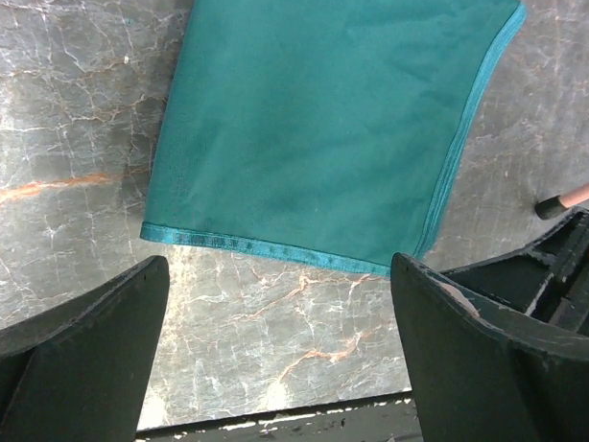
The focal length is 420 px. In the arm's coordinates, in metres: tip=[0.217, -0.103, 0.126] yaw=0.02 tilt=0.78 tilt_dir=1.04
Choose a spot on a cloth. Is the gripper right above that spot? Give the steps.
Cloth: at (334, 72)
Going straight down, the gripper lands at: (193, 206)
Offset right in the image: about 0.101 m
Offset up in the image: about 0.079 m
Image right, in the arm's axes = (cos(yaw), sin(yaw)) = (cos(0.02), sin(0.02)) = (1.000, 0.020)
Image up, in the arm's axes = (-sin(yaw), cos(yaw)) = (-0.020, 1.000)
Move = offset right * image right + offset up * image up = 0.101 * (1.000, 0.020) + 0.079 * (-0.020, 1.000) = (0.099, 0.081) m
New position = tip + move = (0.217, -0.103) + (0.099, 0.081) = (0.316, -0.022) m
Length of the move = sqrt(0.099^2 + 0.081^2) = 0.128 m
Lined up (within 0.02 m)? 0.128 >= 0.02, so no
